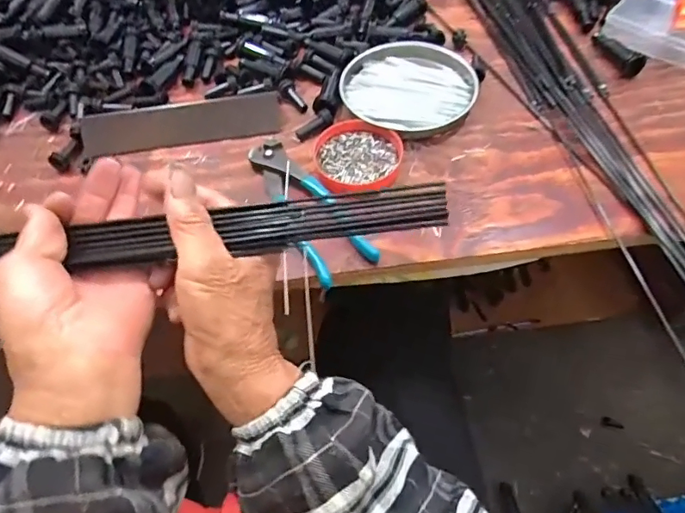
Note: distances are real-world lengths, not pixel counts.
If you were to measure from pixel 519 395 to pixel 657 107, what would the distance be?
759mm

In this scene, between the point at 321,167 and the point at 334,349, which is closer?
the point at 321,167

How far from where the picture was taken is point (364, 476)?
24.9 centimetres

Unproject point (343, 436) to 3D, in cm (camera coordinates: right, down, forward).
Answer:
(0.0, 9.3, 25.4)

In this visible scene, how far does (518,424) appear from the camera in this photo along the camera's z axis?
1.067m

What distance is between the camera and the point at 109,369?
246 millimetres

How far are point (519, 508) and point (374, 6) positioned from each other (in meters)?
0.943

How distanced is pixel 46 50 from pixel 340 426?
55.4 cm

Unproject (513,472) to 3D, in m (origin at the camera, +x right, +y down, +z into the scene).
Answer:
(0.353, 0.447, 1.025)

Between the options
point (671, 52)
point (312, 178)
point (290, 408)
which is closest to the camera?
point (290, 408)

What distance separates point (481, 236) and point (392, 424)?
0.178m

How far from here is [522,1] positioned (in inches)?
23.49

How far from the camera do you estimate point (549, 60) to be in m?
0.526

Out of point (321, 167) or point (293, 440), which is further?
point (321, 167)

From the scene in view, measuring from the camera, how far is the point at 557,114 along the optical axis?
481 mm

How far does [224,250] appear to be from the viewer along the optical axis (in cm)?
27.7

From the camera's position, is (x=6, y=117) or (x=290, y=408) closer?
(x=290, y=408)

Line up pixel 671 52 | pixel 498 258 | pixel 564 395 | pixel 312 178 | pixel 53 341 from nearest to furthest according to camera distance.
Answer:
pixel 53 341, pixel 498 258, pixel 312 178, pixel 671 52, pixel 564 395

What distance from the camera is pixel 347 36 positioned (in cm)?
55.5

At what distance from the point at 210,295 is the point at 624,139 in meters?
0.412

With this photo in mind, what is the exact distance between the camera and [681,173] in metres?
0.436

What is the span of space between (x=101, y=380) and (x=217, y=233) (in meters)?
0.097

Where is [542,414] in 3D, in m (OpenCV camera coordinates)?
(0.425, 0.336, 1.052)
